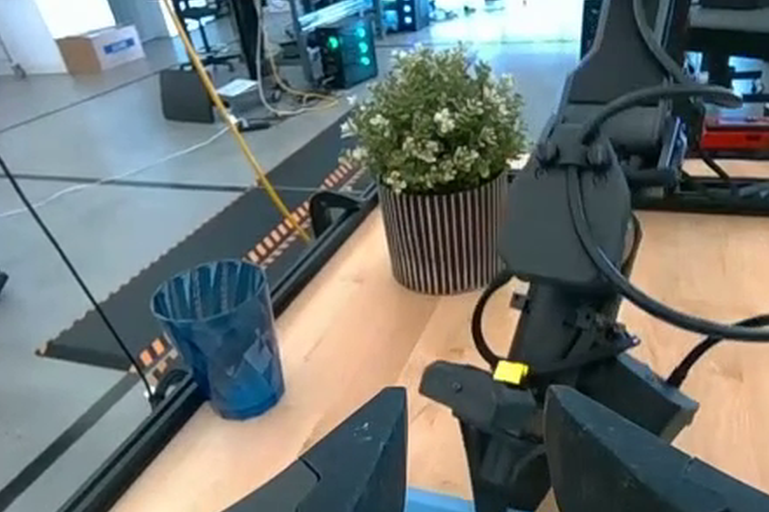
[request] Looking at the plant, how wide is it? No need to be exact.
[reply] ~149 millimeters
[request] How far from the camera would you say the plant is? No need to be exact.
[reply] ~508 millimeters
